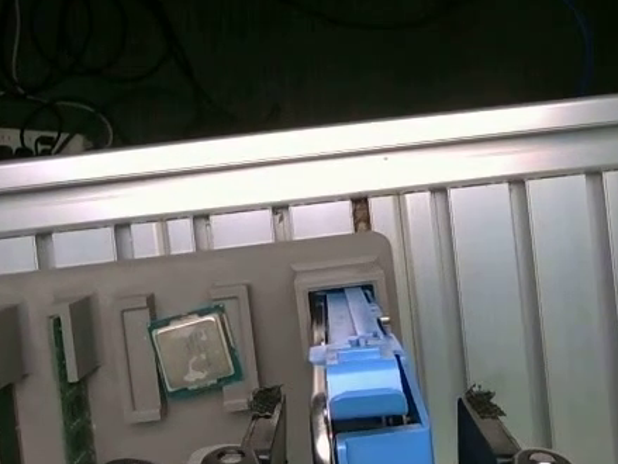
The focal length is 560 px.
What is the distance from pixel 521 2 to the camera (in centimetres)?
104.5

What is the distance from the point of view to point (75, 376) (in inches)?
9.96

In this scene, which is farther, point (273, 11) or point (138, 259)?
point (273, 11)

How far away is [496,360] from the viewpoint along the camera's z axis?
0.917 feet

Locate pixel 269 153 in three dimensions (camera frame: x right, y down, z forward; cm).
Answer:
(-1.9, -3.9, 27.4)

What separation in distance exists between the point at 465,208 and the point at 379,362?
0.518 feet

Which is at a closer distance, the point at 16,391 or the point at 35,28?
the point at 16,391

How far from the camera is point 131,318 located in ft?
0.87

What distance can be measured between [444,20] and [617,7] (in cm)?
34.6

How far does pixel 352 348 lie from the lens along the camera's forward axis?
143 mm

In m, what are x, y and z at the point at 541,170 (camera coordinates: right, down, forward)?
(0.116, -0.031, 0.273)

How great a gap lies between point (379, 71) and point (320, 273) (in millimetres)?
883

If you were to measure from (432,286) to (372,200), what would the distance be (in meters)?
0.05

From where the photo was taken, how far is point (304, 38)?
1.05 meters

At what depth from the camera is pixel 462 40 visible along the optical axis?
105.1cm

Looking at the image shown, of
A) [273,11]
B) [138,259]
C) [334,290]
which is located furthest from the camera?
[273,11]

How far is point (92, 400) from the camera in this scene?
27.7 centimetres

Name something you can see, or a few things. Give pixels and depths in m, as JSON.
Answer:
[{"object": "chip", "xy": [193, 350], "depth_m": 0.262}]
